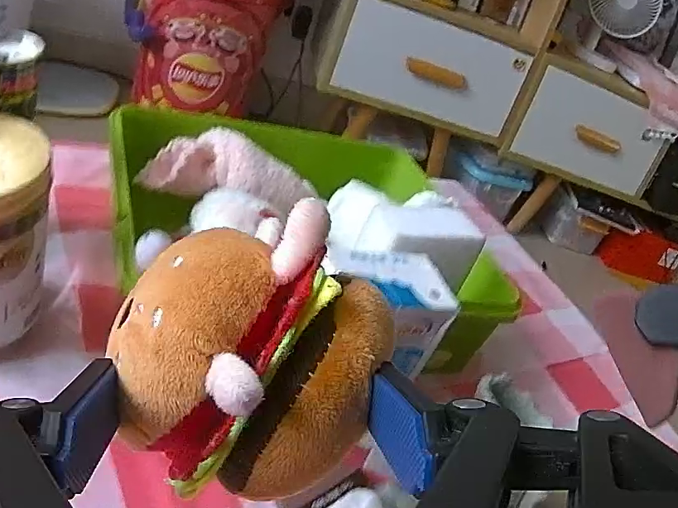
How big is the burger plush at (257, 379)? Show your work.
Actual size ≈ 6.9 cm
Edges: (211, 230), (293, 494)
Apparent size = √((293 − 211)² + (494 − 230)²) = 276 px
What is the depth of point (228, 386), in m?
0.125
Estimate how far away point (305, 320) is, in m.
0.141
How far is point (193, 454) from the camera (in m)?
0.134
